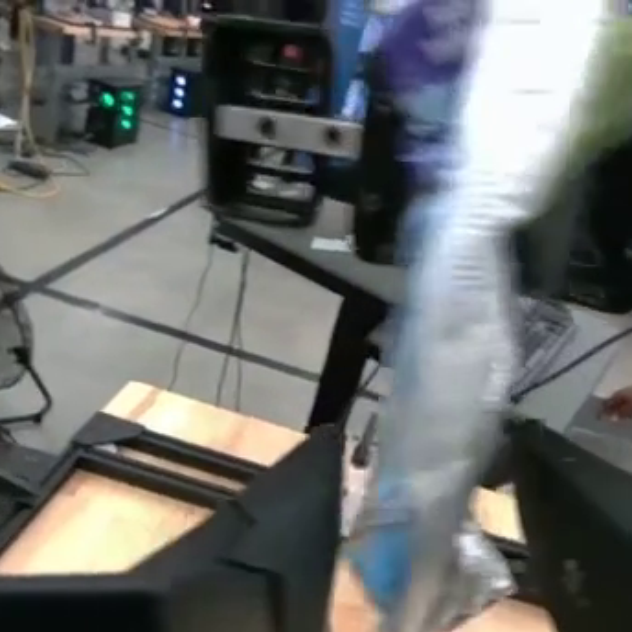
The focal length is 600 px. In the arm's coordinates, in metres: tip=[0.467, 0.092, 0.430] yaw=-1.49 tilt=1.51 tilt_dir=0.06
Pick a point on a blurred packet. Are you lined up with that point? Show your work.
Blurred packet: pixel (456, 349)
Where the gripper would land if lowered straight down: (423, 440)
Error right in the picture ≈ -0.004 m
Error up in the picture ≈ -0.016 m (measured in the arm's xy plane; from this camera angle, the point appears above the landing spot)
Picture right, in the arm's axes = (cos(yaw), sin(yaw)) = (cos(-1.49), sin(-1.49)) = (0.081, -0.997)
Picture up, in the arm's axes = (-sin(yaw), cos(yaw)) = (0.997, 0.081)
Move = error right · picture right + error up · picture up = -0.004 · (0.081, -0.997) + (-0.016) · (0.997, 0.081) = (-0.016, 0.003) m
New position = tip + move = (0.467, 0.092) + (-0.016, 0.003) = (0.451, 0.095) m
Length of the move = √((-0.016)² + 0.003²) = 0.016 m
Lined up (within 0.02 m)? 0.016 < 0.02, so yes
